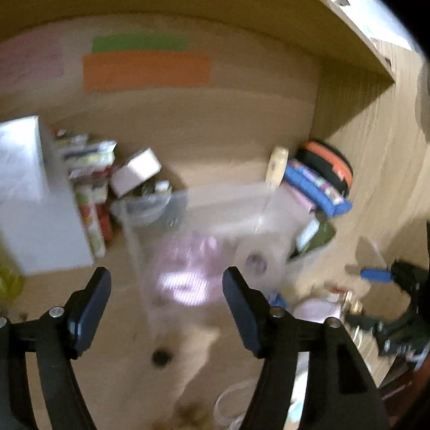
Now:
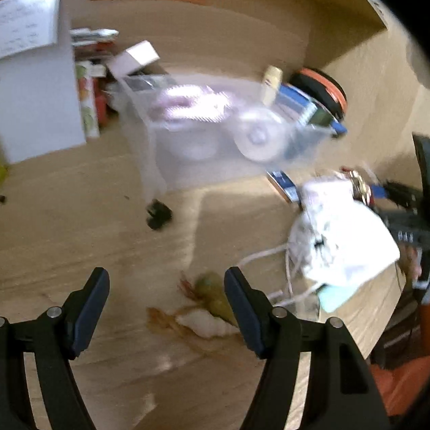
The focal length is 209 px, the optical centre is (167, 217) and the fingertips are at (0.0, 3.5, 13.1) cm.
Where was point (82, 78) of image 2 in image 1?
[84, 206]
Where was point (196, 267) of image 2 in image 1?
[191, 396]
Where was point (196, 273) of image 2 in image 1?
[190, 401]
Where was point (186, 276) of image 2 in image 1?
[182, 404]
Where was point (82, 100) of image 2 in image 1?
[85, 226]
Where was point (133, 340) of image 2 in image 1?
out of view
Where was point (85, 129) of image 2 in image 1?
[92, 252]
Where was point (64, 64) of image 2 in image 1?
[63, 200]
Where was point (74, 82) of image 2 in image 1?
[76, 211]
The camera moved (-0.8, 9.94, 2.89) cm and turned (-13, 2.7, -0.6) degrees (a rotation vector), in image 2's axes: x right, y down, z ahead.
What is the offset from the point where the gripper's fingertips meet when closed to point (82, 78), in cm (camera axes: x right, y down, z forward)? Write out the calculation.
Match in image 1: (84, 206)
Lens distortion: too large to triangulate
Depth ≈ 20.2 cm
Right of the camera ≈ -10.5 cm
Down from the camera ≈ -17.2 cm
Offset = (right, down, depth) - fingertips = (-10.5, -17.2, 20.2) - (0.0, 3.5, 13.1) = (-10.5, -20.7, 7.1) cm
Between the fingers? no
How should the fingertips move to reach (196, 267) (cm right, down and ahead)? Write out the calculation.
Match in image 1: (191, 396)
Lens distortion: too large to triangulate
Depth ≈ 15.3 cm
Right of the camera = (x - centre x) * depth / focal length = (196 - 167) * 15.3 / 209 = 2.1 cm
Down from the camera = (y - centre y) * depth / focal length = (267 - 217) * 15.3 / 209 = 3.7 cm
Offset = (right, down, depth) - fingertips = (2.1, 3.7, 15.3) - (0.0, 3.5, 13.1) = (2.1, 0.2, 2.2) cm
Between the fingers? no
